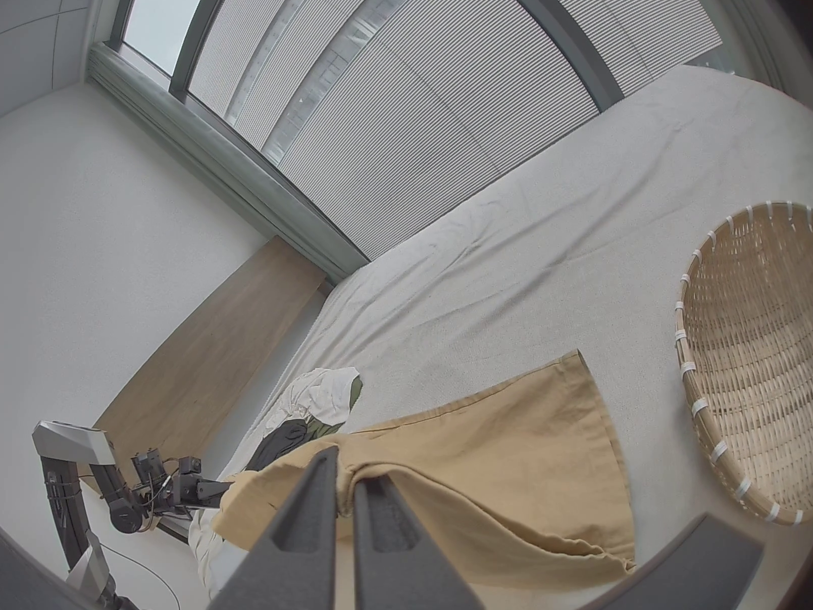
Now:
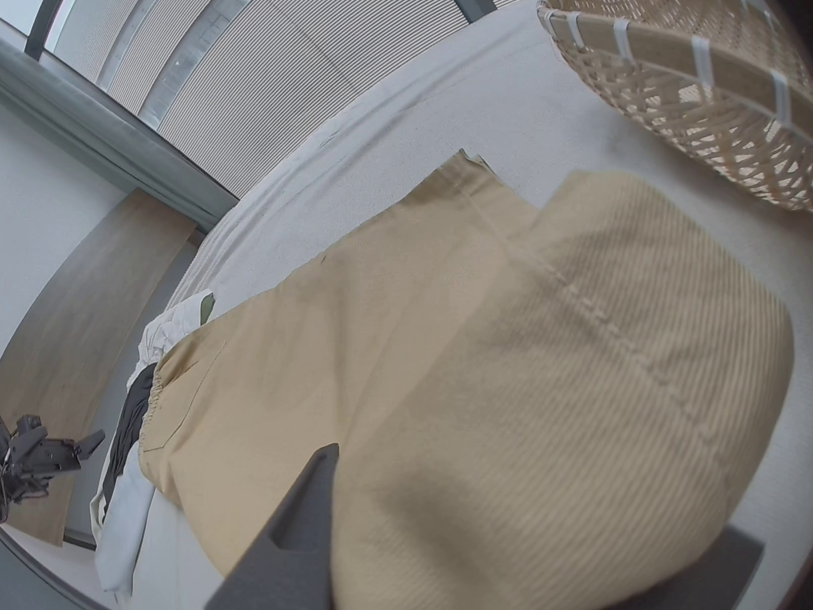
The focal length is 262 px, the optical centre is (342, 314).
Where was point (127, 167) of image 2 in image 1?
[270, 218]
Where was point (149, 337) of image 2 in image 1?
[295, 393]
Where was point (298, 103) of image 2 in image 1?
[432, 181]
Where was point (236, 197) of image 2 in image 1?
[364, 255]
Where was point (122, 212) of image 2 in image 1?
[263, 257]
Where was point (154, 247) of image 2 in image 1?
[288, 293]
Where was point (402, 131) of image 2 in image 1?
[548, 298]
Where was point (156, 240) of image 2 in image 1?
[290, 287]
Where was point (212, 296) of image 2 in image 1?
[360, 379]
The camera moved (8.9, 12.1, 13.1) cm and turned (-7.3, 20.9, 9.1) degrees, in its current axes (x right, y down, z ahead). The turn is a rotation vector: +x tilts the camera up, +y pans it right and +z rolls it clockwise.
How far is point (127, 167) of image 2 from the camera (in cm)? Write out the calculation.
In image 1: (270, 218)
Lens distortion: too large to triangulate
Depth ≈ 92.9 cm
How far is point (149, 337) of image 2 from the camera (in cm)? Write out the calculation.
In image 1: (295, 393)
Lens distortion: too large to triangulate
Depth ≈ 52.0 cm
